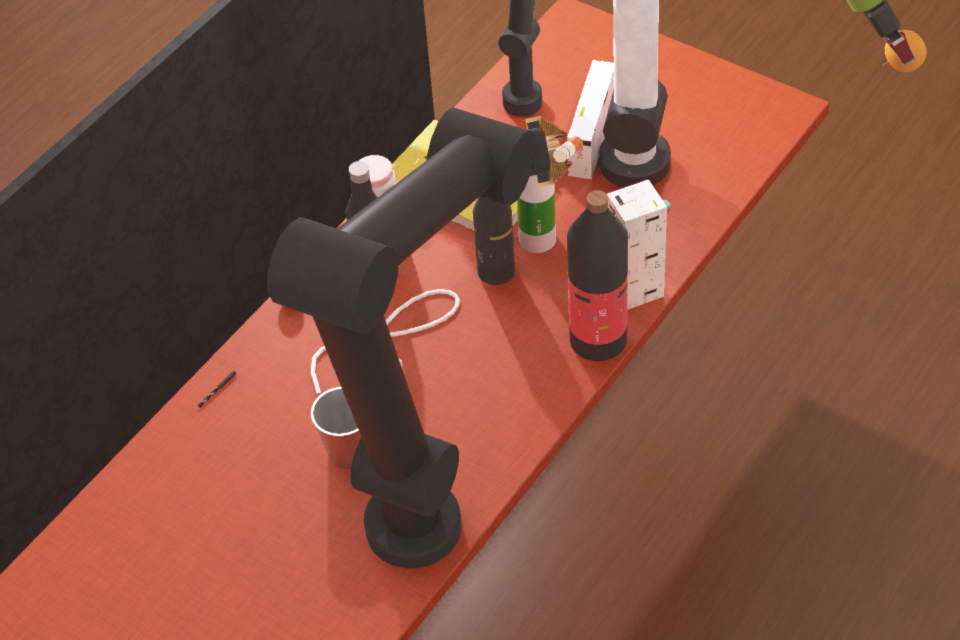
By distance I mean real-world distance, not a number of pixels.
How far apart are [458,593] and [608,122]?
0.93m

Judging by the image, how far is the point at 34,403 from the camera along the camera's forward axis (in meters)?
3.15

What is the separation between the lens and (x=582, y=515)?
349.5 centimetres

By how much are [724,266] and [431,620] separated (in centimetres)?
100.6

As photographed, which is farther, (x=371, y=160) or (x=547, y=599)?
(x=547, y=599)

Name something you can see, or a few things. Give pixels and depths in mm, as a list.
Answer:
- cup (336, 427): 2775 mm
- battery (568, 149): 2758 mm

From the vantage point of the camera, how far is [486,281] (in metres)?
2.97

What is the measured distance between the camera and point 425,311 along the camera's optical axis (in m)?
2.94

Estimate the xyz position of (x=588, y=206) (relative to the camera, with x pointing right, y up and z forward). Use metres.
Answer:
(0.152, 0.159, 2.656)

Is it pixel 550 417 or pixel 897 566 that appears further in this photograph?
pixel 897 566

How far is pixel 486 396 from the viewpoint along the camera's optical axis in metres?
2.83

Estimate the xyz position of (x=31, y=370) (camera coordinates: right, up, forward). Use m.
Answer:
(-0.737, -0.083, 3.109)

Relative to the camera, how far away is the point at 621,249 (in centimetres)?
269.4

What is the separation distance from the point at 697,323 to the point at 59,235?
1347mm

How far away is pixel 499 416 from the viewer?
2806mm

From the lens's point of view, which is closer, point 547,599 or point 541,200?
point 541,200

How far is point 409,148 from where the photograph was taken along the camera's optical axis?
3145mm

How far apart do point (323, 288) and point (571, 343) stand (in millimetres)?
842
